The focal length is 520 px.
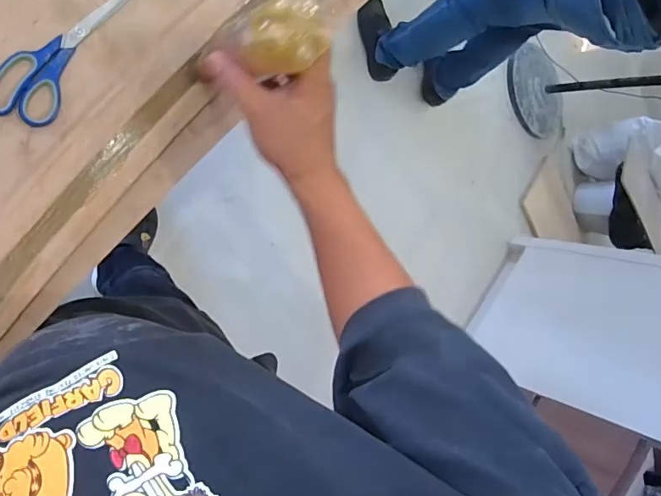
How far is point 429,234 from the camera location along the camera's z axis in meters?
1.848

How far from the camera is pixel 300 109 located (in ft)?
1.305

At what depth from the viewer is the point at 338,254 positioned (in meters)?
0.428

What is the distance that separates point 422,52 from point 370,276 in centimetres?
124.4

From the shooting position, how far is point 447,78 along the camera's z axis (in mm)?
1687

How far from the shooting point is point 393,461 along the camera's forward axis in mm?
272

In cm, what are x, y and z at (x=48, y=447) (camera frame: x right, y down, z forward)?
(-15.0, 11.2, 24.3)

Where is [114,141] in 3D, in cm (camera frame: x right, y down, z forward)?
(-20.0, -10.3, 45.7)

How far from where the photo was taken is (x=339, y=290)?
431 millimetres

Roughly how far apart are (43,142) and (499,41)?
4.706 ft

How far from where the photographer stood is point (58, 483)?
0.228 metres

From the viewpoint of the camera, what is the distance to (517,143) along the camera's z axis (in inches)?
82.16

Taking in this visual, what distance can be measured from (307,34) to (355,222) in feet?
0.503

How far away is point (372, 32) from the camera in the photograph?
1.571 metres

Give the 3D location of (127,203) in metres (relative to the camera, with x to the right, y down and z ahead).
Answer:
(-0.200, -0.046, 0.492)
